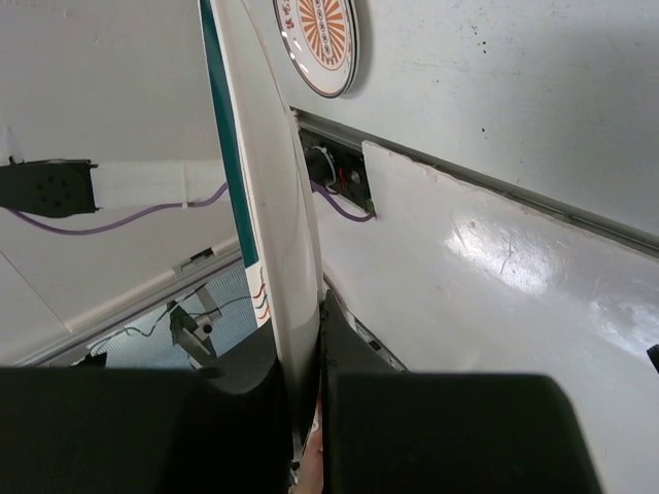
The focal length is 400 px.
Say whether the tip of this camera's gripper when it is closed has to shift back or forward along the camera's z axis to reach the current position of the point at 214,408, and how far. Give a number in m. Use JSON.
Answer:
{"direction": "back", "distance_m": 0.105}

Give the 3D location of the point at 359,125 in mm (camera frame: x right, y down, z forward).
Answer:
(39, -167, 527)

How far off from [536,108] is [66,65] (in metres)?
0.744

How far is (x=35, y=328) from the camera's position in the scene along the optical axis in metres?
0.812

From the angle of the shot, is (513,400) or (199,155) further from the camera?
(199,155)

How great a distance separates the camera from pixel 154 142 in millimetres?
805

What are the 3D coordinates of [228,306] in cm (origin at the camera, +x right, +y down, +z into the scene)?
(-27.6, 14.4, 109.4)

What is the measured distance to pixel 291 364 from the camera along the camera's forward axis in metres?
0.094

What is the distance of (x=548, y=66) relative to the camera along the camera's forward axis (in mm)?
273

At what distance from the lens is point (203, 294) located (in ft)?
3.354

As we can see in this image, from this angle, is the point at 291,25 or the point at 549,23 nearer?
the point at 549,23

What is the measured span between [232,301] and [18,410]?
109.4 centimetres

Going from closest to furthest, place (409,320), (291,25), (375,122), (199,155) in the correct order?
(375,122) < (291,25) < (409,320) < (199,155)

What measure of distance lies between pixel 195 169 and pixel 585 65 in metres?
0.441

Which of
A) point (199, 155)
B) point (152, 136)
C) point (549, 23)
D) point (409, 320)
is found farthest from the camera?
point (199, 155)

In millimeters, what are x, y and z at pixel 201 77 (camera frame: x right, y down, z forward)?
(-256, -350, 799)

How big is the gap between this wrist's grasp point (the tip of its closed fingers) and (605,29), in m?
0.239

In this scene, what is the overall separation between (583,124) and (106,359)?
1.107 metres

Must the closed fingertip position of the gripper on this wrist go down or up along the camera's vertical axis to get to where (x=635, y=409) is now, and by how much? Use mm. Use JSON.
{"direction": "down", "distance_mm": 119}

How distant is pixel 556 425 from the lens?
0.031 metres

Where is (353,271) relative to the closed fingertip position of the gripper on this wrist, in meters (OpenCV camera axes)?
(0.055, 0.020, 0.667)

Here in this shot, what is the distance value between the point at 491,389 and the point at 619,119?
11.46 inches

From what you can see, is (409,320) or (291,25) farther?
(409,320)

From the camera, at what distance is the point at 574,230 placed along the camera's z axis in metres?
0.313

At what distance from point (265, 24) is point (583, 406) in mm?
663

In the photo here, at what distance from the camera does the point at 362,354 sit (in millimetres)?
87

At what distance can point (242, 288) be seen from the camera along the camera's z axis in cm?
108.9
